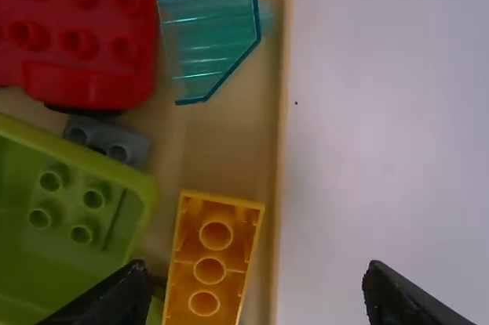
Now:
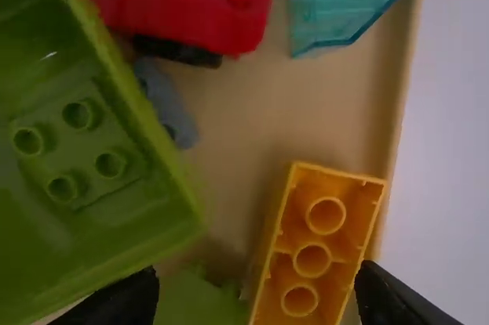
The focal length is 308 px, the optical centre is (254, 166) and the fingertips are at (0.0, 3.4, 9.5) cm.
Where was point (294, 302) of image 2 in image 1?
[199, 304]
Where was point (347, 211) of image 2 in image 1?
[233, 231]
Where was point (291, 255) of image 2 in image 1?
[192, 266]
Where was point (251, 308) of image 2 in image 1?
[163, 309]
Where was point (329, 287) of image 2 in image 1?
[229, 292]
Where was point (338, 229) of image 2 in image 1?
[228, 246]
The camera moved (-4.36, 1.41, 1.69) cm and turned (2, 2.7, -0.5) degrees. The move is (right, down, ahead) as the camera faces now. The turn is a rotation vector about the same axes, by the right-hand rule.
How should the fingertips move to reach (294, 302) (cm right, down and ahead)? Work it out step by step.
In image 1: (199, 304)
Lens distortion: small
Corrected for the turn = (199, 304) rotated by (-2, -2.7, 0.5) degrees = (182, 318)
Parallax in x = 182 − 294 = -112 px
Pixels from centre = 182 − 254 = -72 px
Depth = (focal length × move right − pixels from centre × move ahead) ÷ parallax = (308 × (-4.36) − (-72) × 1.69) ÷ (-112) = (-1342.88 − (-121.68)) ÷ (-112) = -1221.2 ÷ (-112) = 10.9 cm
Right of the camera = (x − centre x) × depth ÷ focal length = (294 − 254) × 10.9 ÷ 308 = 1.4 cm
Down from the camera = (y − centre y) × depth ÷ focal length = (302 − 166) × 10.9 ÷ 308 = 4.8 cm
Offset = (right, down, depth) − fingertips = (1.4, 4.8, 10.9) − (0.0, 3.4, 9.5) = (1.4, 1.4, 1.4) cm
Is that point where the fingertips would close? no
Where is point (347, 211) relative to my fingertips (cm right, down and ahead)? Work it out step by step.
In image 1: (233, 231)
Lens distortion: small
Corrected for the turn = (233, 231) rotated by (-2, -2.7, 0.5) degrees = (218, 242)
Parallax in x = 218 − 347 = -129 px
Pixels from centre = 218 − 254 = -36 px
Depth = (focal length × move right − pixels from centre × move ahead) ÷ parallax = (308 × (-4.36) − (-36) × 1.69) ÷ (-129) = (-1342.88 − (-60.84)) ÷ (-129) = -1282.04 ÷ (-129) = 9.9 cm
Right of the camera = (x − centre x) × depth ÷ focal length = (347 − 254) × 9.9 ÷ 308 = 3.0 cm
Down from the camera = (y − centre y) × depth ÷ focal length = (211 − 166) × 9.9 ÷ 308 = 1.4 cm
Offset = (right, down, depth) − fingertips = (3.0, 1.4, 9.9) − (0.0, 3.4, 9.5) = (3.0, -2.0, 0.4) cm
Is that point where the fingertips would close? maybe
